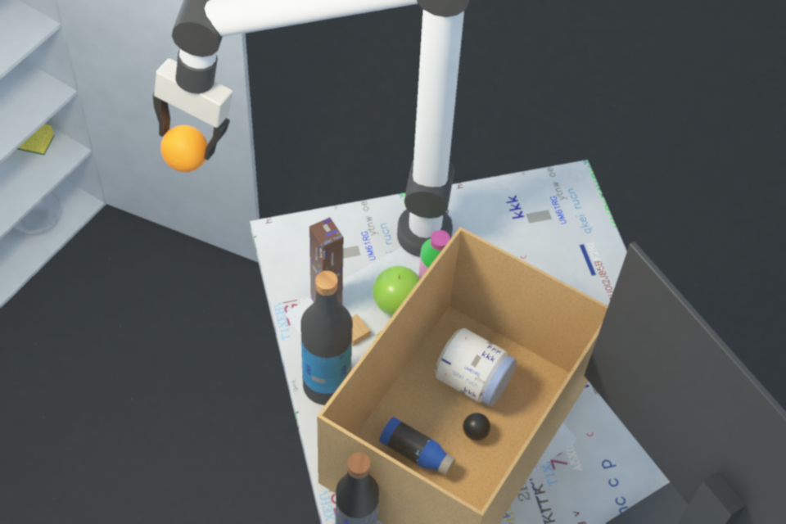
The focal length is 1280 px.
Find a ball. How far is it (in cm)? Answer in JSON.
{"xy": [476, 426], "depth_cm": 192.5}
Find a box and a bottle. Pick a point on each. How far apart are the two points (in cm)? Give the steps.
Box: at (326, 254), depth ≈ 192.3 cm
Bottle: at (325, 341), depth ≈ 182.5 cm
Difference in the image plane ≈ 12.6 cm
Depth difference = 192.3 − 182.5 = 9.8 cm
Total distance = √(difference in the image plane² + depth difference²) = √(12.6² + 9.8²) = 16.0 cm
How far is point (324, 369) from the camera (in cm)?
188.7
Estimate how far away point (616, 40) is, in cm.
370.6
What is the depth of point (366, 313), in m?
2.078
